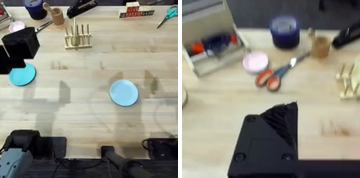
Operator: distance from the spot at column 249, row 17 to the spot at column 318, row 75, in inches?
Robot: 70.9
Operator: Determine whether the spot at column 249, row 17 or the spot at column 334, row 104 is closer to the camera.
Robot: spot at column 334, row 104
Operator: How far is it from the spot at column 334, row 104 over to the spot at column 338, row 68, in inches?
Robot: 5.2
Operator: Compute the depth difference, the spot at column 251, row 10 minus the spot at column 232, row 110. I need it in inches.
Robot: 63.9
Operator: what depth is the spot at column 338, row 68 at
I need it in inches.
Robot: 22.9
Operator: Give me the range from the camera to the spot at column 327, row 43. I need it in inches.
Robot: 22.4
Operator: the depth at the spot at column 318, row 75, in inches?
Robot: 22.7
